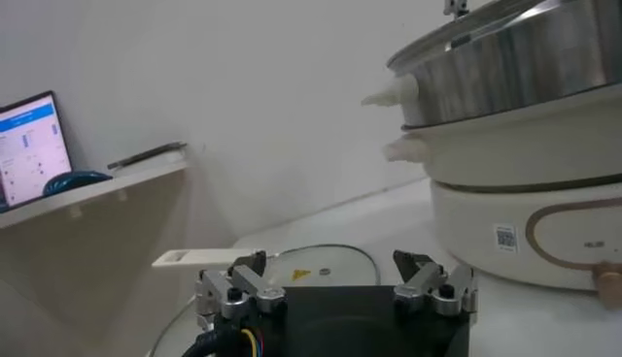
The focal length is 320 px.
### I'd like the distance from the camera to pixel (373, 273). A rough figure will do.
about 38 cm

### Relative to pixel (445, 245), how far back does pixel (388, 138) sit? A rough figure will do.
about 34 cm

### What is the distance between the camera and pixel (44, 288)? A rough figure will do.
about 81 cm

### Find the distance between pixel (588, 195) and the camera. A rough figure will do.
about 21 cm

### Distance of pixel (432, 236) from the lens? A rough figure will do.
about 43 cm

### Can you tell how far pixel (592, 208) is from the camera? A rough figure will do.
about 21 cm

